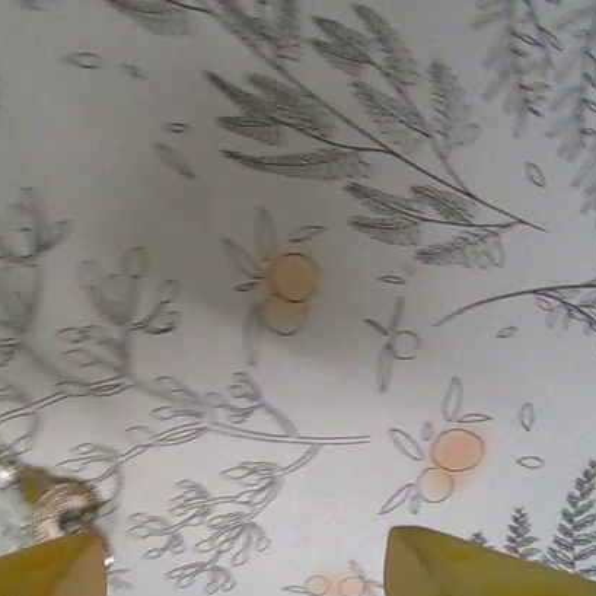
How long is a straight line from the fingertips to the small silvery key at pixel (x=41, y=494)? In millimeters, please. A rough figure will do. Spell it out.
Answer: fifty-six millimetres
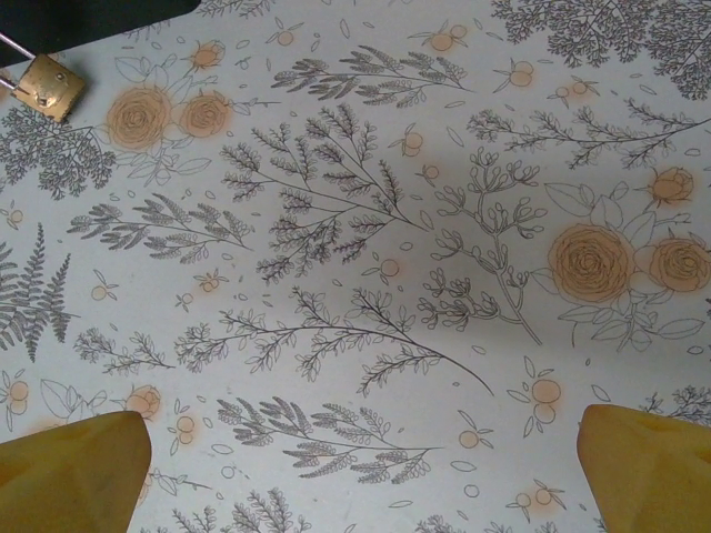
How long is a straight line from the fingertips to the padlock at pixel (x=50, y=87)? In millimeters, please. A rough figure will do. Spell it out.
Answer: two hundred sixty-eight millimetres
